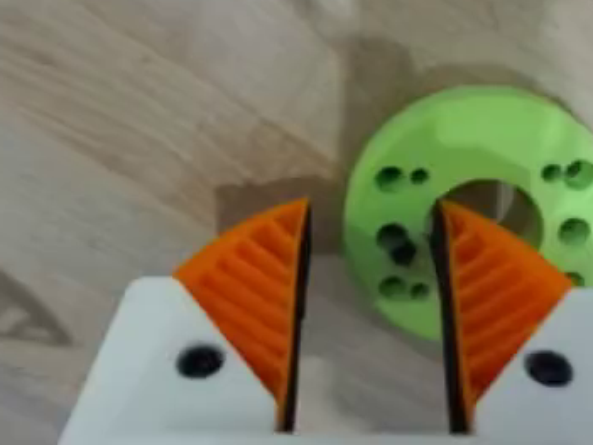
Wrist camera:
How long would a straight line from the surface at [404, 308] to the surface at [44, 14] be? No need to be exact. Reply in plain English.

In the real scene, the surface at [404, 308] and the surface at [44, 14] are separated by 15 cm, point to point.

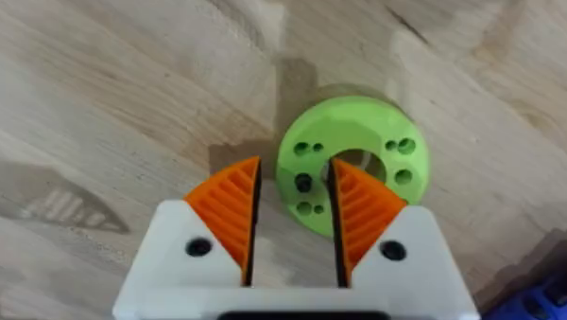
How long would a straight line from the surface at [268, 281] to the surface at [162, 53] be? No need to be exact. Reply in plain English.

In the real scene, the surface at [268, 281] and the surface at [162, 53] are separated by 17 cm, point to point.

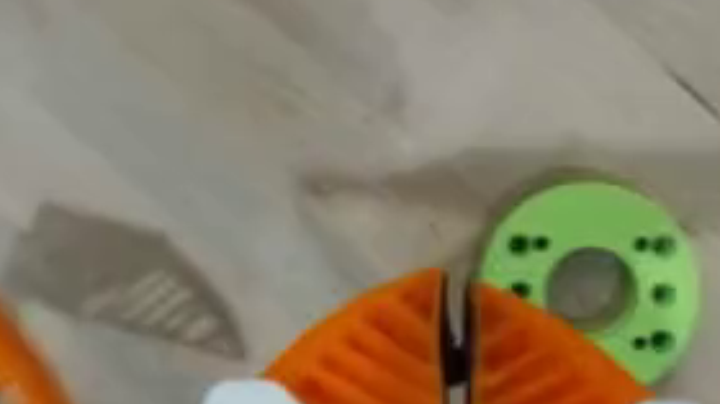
How long would a straight line from the surface at [687, 266] to the surface at [325, 150] be? No need to be exact. Reply in plain English.

In the real scene, the surface at [687, 266] and the surface at [325, 150] are separated by 16 cm, point to point.

